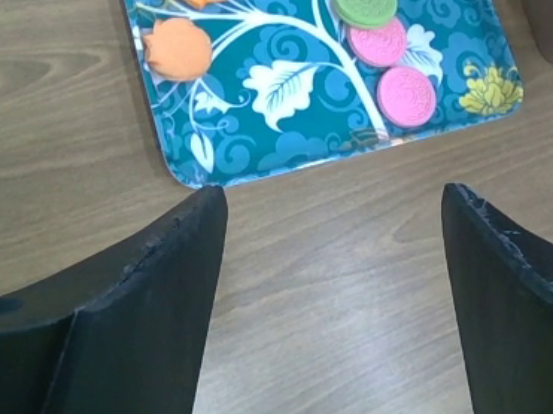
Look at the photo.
Q: Estimate the distance that separates the orange cookie at pixel x=176, y=43 and the teal floral tray at pixel x=282, y=103. I need it in cm. Digits only.
A: 7.6
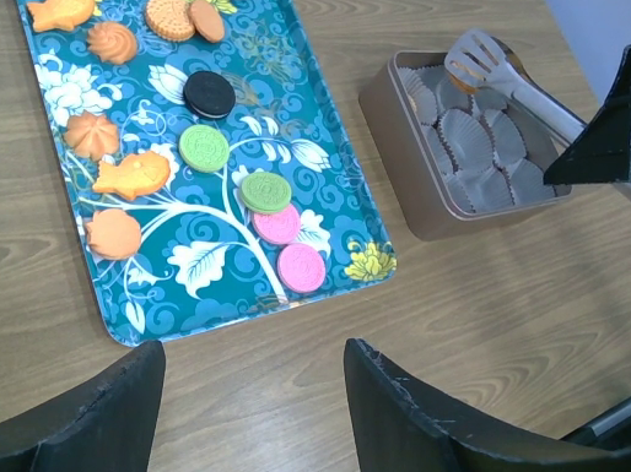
Q: Estimate the distance that separates the orange-brown cookie at pixel x=111, y=39 and the green cookie at pixel x=203, y=148. I need it in cm. Digits only.
A: 11.9
